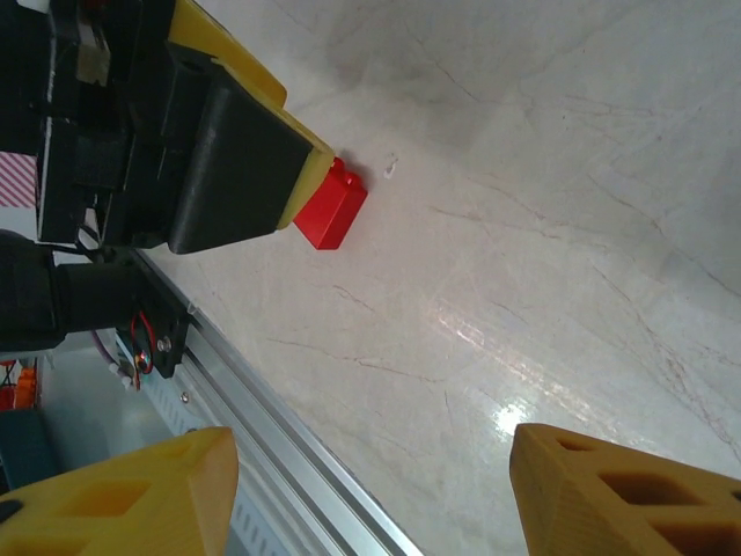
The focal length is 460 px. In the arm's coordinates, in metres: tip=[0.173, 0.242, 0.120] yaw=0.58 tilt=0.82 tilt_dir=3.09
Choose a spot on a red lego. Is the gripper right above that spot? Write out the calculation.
Red lego: at (325, 220)
Going straight down, the gripper lands at: (559, 366)
Error right in the image ≈ -0.113 m
Error up in the image ≈ 0.065 m
Image right, in the arm's axes = (cos(yaw), sin(yaw)) = (cos(0.58), sin(0.58)) = (0.836, 0.548)
Image up, in the arm's axes = (-sin(yaw), cos(yaw)) = (-0.548, 0.836)
Move = error right × image right + error up × image up = -0.113 × (0.836, 0.548) + 0.065 × (-0.548, 0.836) = (-0.130, -0.008) m
Target = tip + move = (0.173, 0.242) + (-0.130, -0.008) = (0.043, 0.234) m
Length of the move = √((-0.130)² + (-0.008)²) = 0.130 m
Lined up (within 0.02 m)? 0.130 ≥ 0.02, so no
